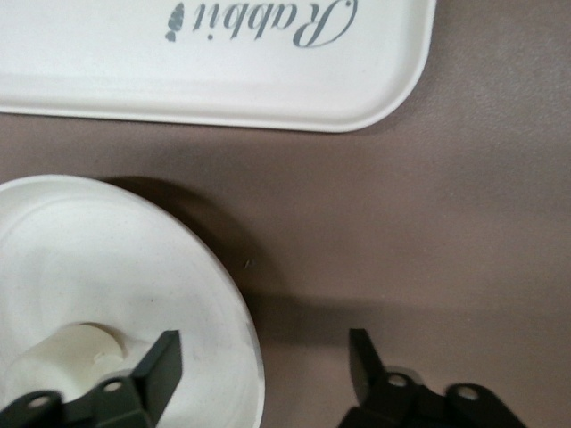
Between the bun @ (71, 352) and the spot at (296, 119), the more distant from the lens is the bun @ (71, 352).
Of the spot at (428, 169) and the spot at (308, 386), the one farther from the camera is the spot at (308, 386).
The tray @ (205, 63) sits 6.1 inches from the camera.
The photo places the spot at (76, 62) at a depth of 6.6 inches.
